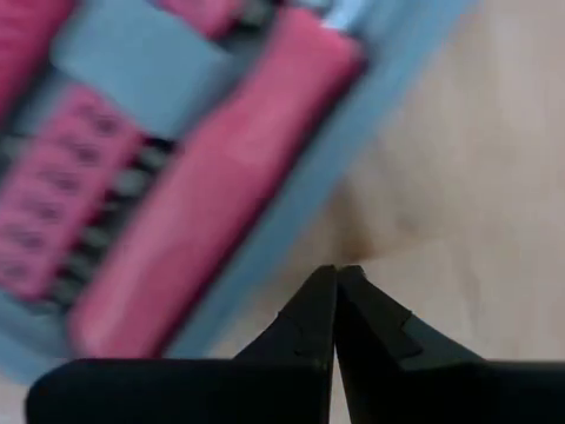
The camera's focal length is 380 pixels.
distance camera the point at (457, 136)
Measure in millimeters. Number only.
101
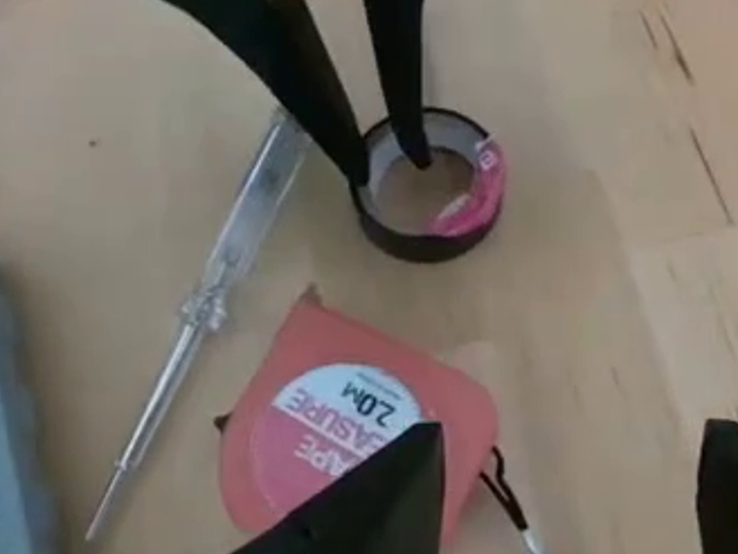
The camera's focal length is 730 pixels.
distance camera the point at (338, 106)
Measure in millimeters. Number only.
191
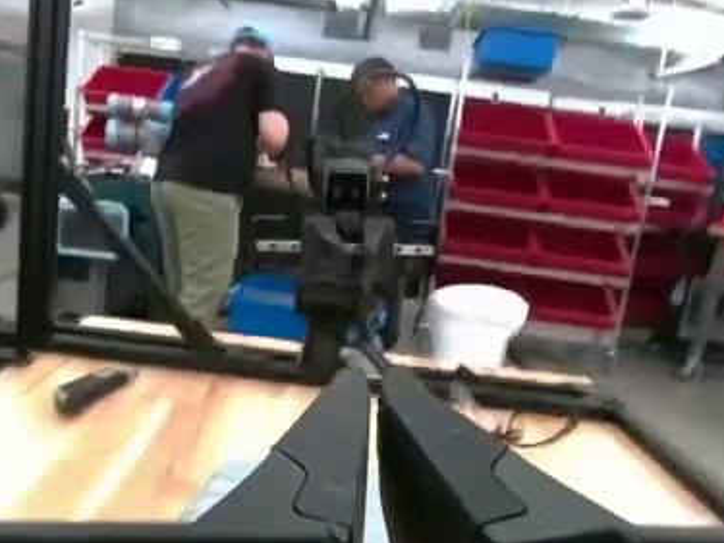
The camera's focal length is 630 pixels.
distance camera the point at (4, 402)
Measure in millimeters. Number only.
566
